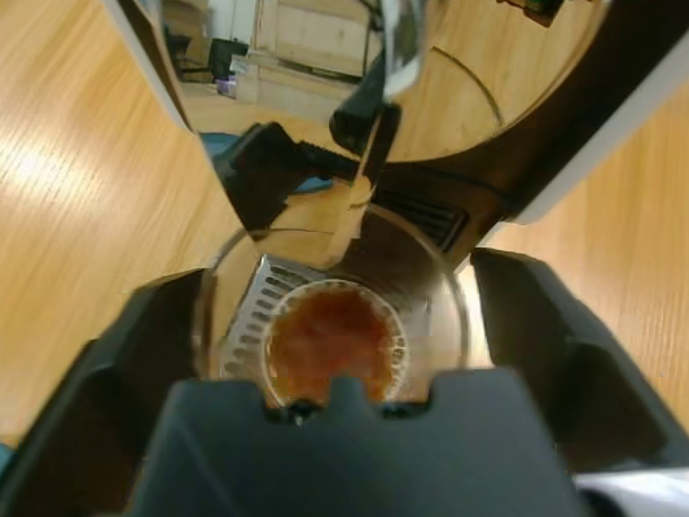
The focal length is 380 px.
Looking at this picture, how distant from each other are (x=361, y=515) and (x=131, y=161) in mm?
257

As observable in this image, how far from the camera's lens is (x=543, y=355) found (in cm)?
8.6

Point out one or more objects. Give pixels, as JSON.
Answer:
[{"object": "glass", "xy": [446, 301]}]

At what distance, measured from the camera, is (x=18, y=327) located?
202mm

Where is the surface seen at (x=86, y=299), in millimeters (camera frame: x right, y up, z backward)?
(-143, -23, -208)

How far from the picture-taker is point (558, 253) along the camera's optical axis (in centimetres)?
22.5

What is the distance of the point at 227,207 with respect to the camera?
0.23 m

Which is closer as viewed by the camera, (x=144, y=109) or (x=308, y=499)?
(x=308, y=499)

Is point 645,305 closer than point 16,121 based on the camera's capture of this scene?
Yes

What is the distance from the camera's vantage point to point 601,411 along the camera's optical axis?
0.07 m

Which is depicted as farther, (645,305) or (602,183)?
(602,183)

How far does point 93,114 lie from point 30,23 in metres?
0.10

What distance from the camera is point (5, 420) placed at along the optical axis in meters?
0.18

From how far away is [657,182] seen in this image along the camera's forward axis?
0.24m

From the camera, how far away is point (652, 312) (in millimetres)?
213

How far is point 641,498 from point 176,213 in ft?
0.77

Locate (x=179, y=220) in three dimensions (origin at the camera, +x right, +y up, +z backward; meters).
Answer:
(-0.097, 0.022, -0.227)

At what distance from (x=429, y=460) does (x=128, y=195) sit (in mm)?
242
